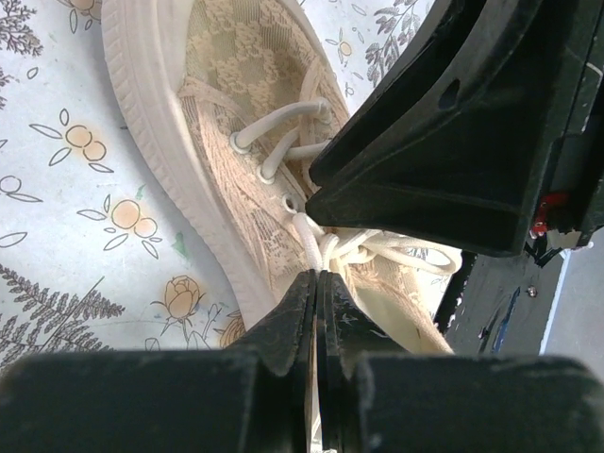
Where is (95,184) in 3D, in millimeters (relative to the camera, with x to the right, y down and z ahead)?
(-87, -18, 176)

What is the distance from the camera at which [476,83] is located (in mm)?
96

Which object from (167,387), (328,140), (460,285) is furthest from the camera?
(460,285)

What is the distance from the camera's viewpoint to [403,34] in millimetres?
298

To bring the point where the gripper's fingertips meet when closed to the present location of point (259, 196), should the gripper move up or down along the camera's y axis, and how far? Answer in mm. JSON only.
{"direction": "up", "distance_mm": 32}

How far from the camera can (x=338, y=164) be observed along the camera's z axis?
168mm

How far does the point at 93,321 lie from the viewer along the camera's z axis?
170 millimetres

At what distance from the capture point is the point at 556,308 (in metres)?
0.375

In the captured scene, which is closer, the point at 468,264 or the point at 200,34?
the point at 200,34

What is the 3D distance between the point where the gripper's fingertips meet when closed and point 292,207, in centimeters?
3.3

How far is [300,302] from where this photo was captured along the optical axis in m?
0.108

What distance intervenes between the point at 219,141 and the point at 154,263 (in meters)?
0.068

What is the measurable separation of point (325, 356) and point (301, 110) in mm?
121

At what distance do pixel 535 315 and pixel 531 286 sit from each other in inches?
1.06

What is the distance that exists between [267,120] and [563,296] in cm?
37.6

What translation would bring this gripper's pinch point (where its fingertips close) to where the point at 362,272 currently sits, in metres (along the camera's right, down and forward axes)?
(0.019, 0.000, 0.028)

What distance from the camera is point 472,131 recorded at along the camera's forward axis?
11.5 centimetres

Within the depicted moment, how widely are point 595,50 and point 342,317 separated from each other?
81 millimetres

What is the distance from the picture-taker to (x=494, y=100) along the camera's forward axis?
0.101m

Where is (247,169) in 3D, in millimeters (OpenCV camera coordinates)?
(-20, -22, 157)

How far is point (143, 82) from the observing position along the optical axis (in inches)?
6.17

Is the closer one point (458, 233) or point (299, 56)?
point (458, 233)

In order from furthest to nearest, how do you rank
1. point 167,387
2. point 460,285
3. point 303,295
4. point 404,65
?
point 460,285 → point 404,65 → point 303,295 → point 167,387

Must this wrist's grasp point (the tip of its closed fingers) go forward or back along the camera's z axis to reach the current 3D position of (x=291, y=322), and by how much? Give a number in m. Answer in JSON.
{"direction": "back", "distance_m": 0.055}

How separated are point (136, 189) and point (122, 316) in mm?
56

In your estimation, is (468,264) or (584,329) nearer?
(468,264)

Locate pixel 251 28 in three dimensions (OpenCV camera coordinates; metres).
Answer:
(-0.021, -0.085, 0.175)
